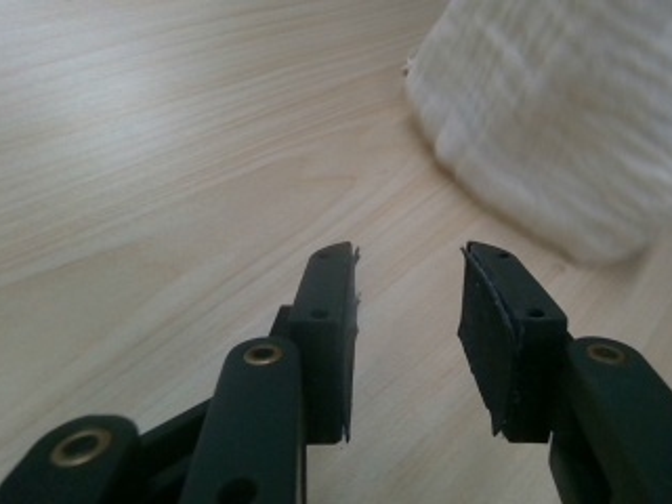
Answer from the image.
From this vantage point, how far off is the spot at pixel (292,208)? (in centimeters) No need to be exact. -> approx. 18cm
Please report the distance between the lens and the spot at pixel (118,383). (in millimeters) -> approx. 134mm
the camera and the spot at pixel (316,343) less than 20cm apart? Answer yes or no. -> yes
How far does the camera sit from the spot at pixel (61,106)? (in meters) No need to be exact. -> approx. 0.20m
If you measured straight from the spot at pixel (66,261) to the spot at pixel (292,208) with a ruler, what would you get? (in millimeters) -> approx. 79mm
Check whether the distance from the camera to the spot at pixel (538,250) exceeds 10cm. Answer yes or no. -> yes
